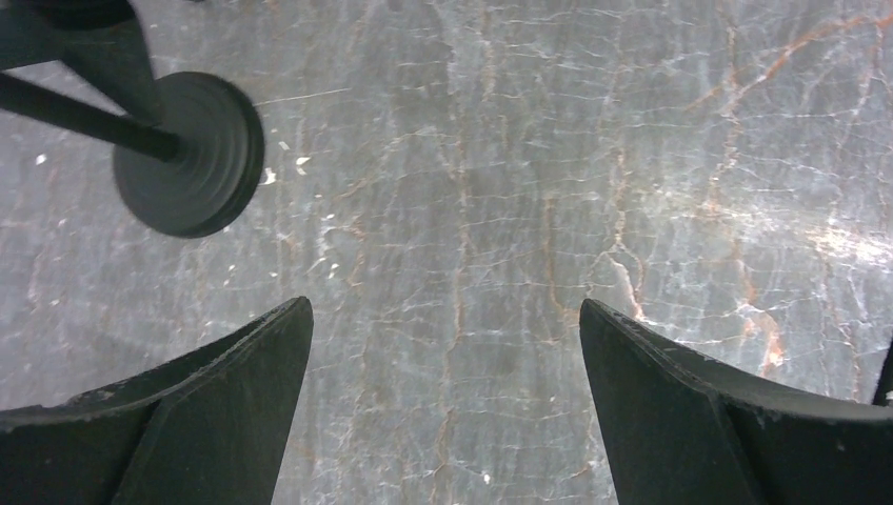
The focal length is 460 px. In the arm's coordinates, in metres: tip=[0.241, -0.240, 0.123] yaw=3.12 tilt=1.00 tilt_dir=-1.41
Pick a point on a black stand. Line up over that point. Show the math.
Black stand: at (187, 139)
Going straight down, the gripper lands at: (503, 305)
Error right in the image ≈ -0.199 m
Error up in the image ≈ 0.108 m
Image right, in the arm's axes = (cos(yaw), sin(yaw)) = (cos(3.12), sin(3.12)) = (-1.000, 0.022)
Image up, in the arm's axes = (-sin(yaw), cos(yaw)) = (-0.022, -1.000)
Move = error right · image right + error up · image up = -0.199 · (-1.000, 0.022) + 0.108 · (-0.022, -1.000) = (0.197, -0.112) m
Target = tip + move = (0.241, -0.240) + (0.197, -0.112) = (0.438, -0.352) m
Distance to move = √(0.197² + (-0.112)²) = 0.227 m
Lined up to begin with (within 0.02 m)? 0.227 ≥ 0.02, so no
